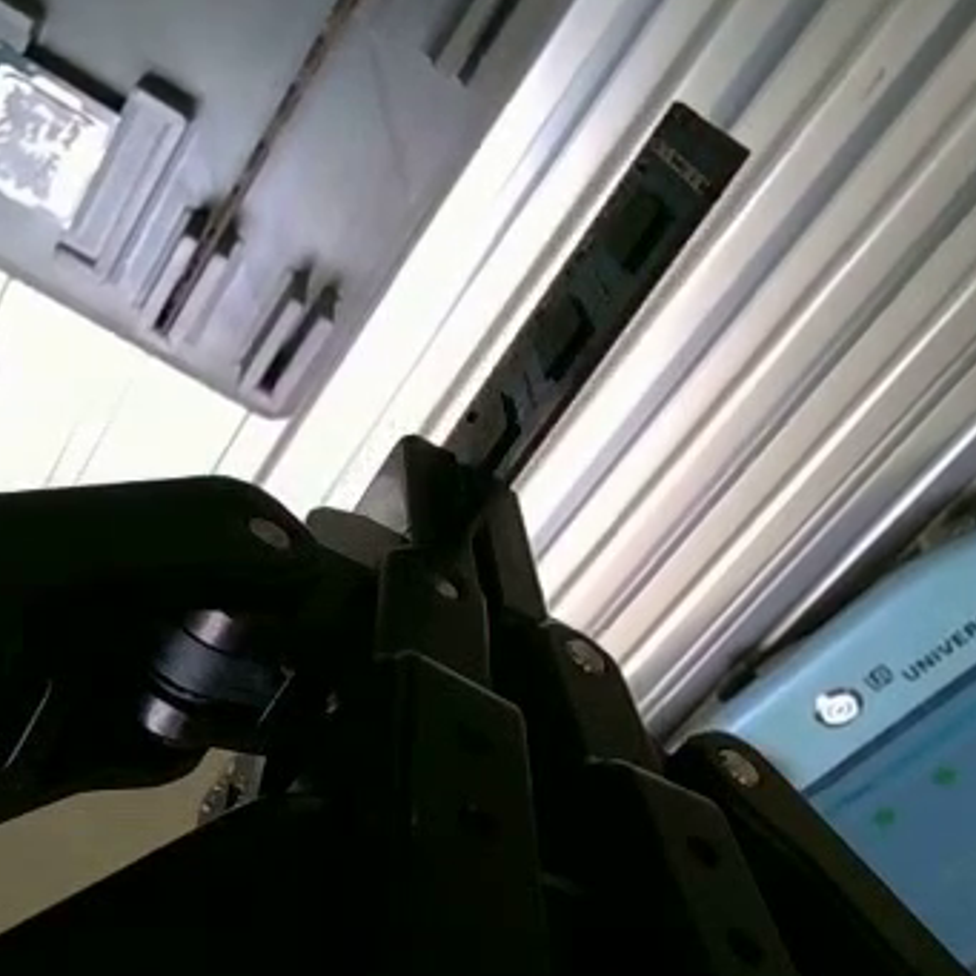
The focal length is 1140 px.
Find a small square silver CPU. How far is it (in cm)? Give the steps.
Position in the image: (35, 133)
Edge pixels: (5, 196), (63, 81)
Apparent size = sqrt((63 - 5)^2 + (196 - 81)^2) = 129 px
Physical size ≈ 3.7 cm
Distance = focal length * physical size / apparent size = 1140 * 3.7 / 129 = 32.7 cm
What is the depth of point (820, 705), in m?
0.402
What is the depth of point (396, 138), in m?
0.332
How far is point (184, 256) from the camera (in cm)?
33.9
